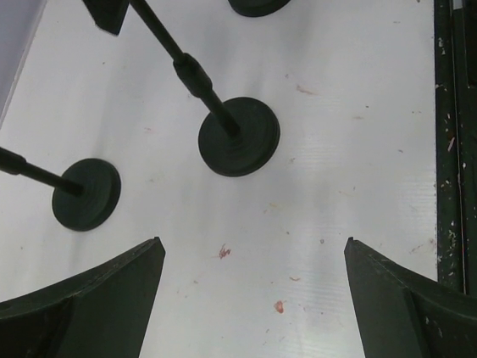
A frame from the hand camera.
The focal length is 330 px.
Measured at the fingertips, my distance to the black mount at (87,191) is 404 mm.
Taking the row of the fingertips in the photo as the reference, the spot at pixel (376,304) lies below it.
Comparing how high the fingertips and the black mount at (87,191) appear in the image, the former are lower.
